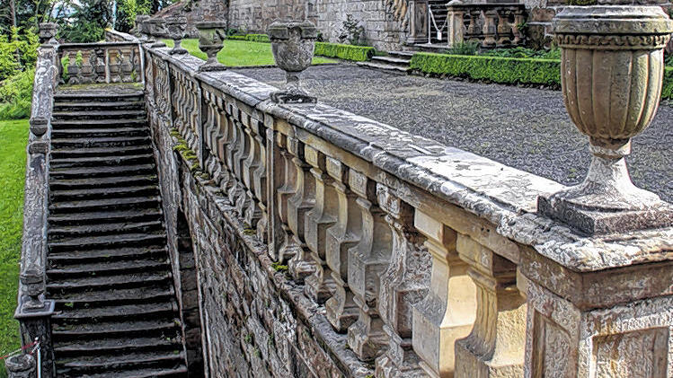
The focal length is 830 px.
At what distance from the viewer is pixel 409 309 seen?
312 centimetres

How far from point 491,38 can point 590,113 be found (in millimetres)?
16492

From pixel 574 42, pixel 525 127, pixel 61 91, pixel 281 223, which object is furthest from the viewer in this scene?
pixel 61 91

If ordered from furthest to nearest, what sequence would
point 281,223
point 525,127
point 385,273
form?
point 525,127 > point 281,223 > point 385,273

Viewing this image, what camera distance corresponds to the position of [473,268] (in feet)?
8.46

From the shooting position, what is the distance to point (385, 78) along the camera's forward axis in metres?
16.1

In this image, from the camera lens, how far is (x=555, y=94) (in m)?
12.0

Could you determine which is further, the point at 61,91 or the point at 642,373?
the point at 61,91

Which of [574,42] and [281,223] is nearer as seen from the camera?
[574,42]

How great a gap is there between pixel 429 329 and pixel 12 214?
1682 centimetres

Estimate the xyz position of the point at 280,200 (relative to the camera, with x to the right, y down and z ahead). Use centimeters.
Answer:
(-33, 7, 485)

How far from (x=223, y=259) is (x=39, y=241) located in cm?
661

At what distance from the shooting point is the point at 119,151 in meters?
16.1

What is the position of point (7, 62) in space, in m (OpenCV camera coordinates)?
(-10.99, -4.23, 27.62)

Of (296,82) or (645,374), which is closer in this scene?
(645,374)

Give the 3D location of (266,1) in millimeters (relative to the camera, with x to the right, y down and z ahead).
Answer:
(-3081, -8257, 36344)

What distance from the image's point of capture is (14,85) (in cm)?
2716

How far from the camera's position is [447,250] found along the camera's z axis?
2.71m

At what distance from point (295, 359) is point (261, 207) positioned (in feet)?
4.67

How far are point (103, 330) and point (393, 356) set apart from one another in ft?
33.5

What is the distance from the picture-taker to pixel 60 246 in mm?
13797

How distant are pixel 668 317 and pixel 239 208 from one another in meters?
4.50

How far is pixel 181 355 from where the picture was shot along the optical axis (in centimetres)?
1255
